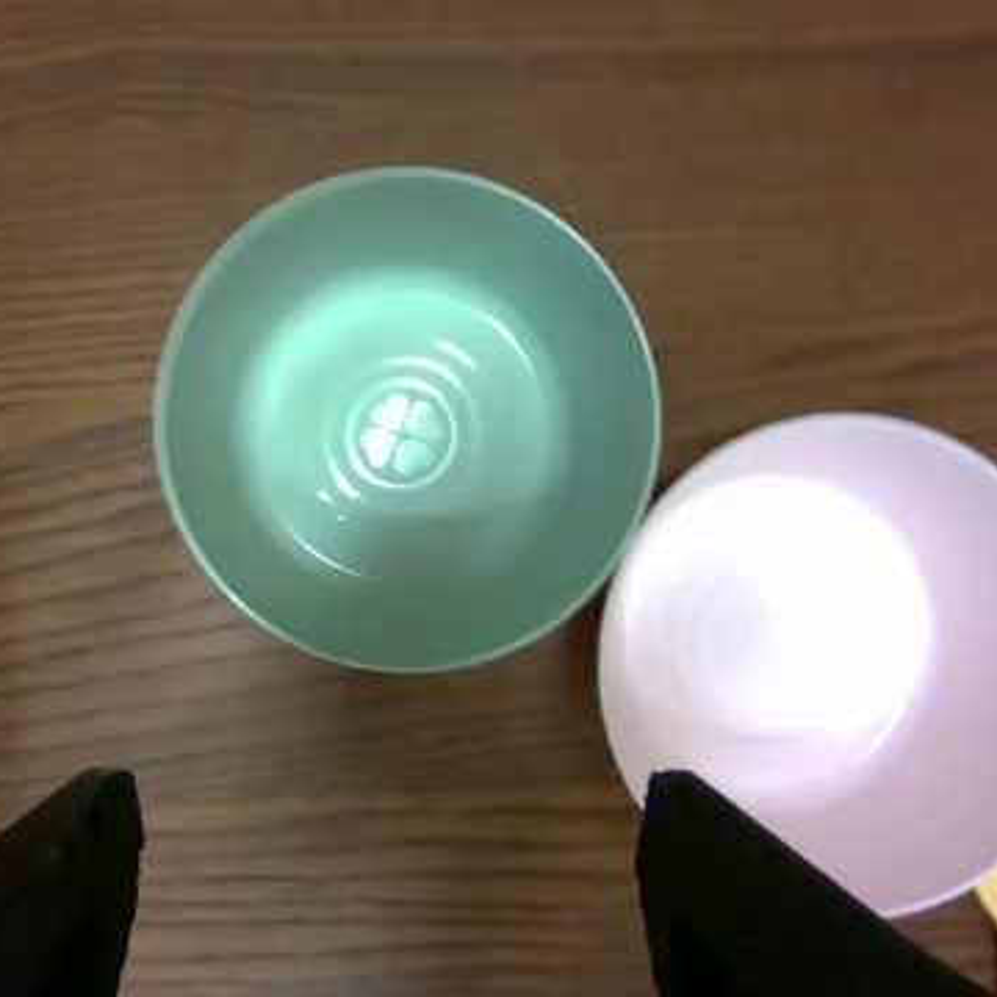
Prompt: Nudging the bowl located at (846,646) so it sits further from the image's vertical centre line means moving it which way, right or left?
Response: right

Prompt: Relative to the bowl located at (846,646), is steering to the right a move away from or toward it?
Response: toward

